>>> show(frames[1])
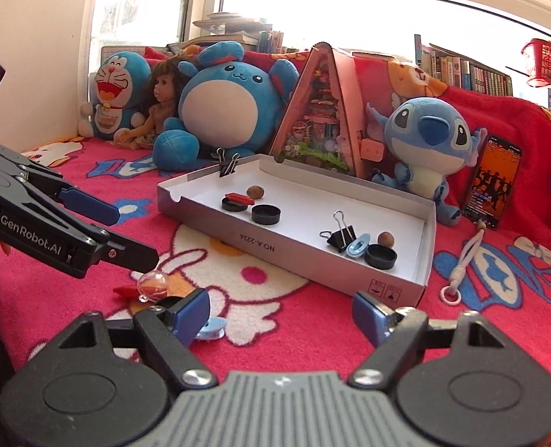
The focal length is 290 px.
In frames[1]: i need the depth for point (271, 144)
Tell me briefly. From the lens, point (271, 144) is about 52.8 cm away.
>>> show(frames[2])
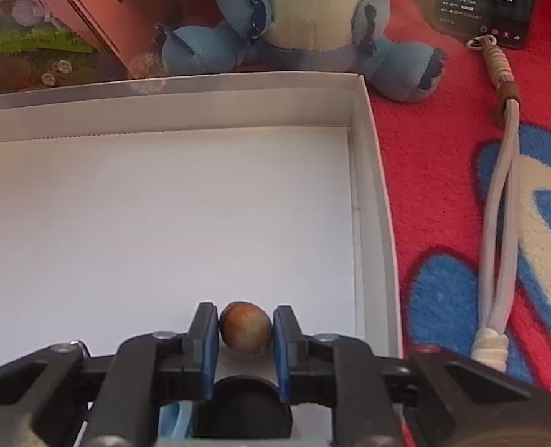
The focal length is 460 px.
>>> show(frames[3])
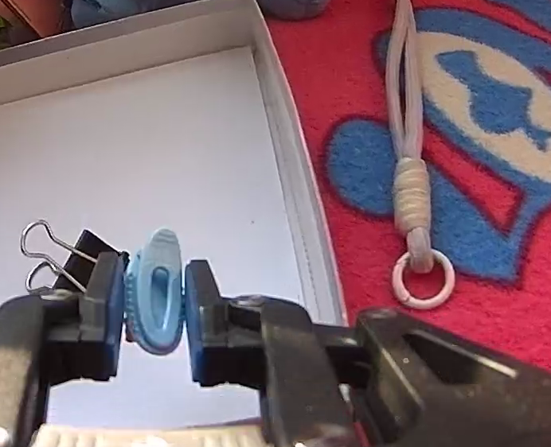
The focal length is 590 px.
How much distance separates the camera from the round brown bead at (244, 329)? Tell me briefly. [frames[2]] The round brown bead at (244, 329) appears at a camera distance of 14.4 cm.
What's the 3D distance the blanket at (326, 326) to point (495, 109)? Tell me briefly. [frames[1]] The real-world distance between the blanket at (326, 326) and point (495, 109) is approximately 52.3 cm.
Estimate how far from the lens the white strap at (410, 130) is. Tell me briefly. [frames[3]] The white strap at (410, 130) lies at roughly 25.0 cm from the camera.
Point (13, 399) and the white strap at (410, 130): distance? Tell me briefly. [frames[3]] The vector from point (13, 399) to the white strap at (410, 130) has a length of 21.4 cm.
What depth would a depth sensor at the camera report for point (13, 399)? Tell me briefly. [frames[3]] From where the picture was taken, point (13, 399) is about 6.5 cm away.
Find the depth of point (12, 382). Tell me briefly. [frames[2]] The distance from the camera to point (12, 382) is 7.2 cm.
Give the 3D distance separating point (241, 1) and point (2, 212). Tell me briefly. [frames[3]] Point (2, 212) lies at a distance from point (241, 1) of about 16.6 cm.
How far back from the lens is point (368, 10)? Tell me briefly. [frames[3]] The z-distance from the camera to point (368, 10) is 34.0 cm.
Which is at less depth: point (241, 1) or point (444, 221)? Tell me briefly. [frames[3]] Between point (444, 221) and point (241, 1), the nearer to the camera turns out to be point (444, 221).
